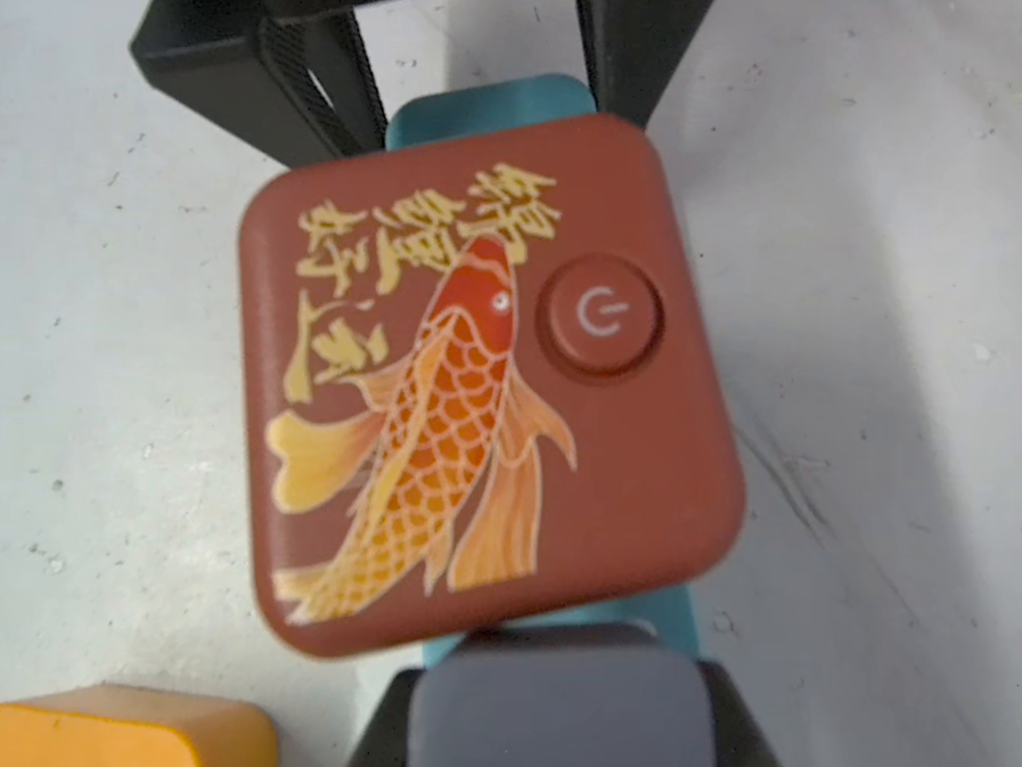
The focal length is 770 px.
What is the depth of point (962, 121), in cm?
20.1
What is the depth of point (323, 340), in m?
0.090
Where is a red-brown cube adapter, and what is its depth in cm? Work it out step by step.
Pixel: (495, 465)
Endpoints: (423, 145), (515, 617)
Span in pixels = sqrt((515 - 423)^2 + (617 - 145)^2) = 481 px
Real span ≈ 5.3 cm
Distance = focal length * real span / span in pixels = 770 * 5.3 / 481 = 8.5 cm
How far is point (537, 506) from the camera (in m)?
0.083
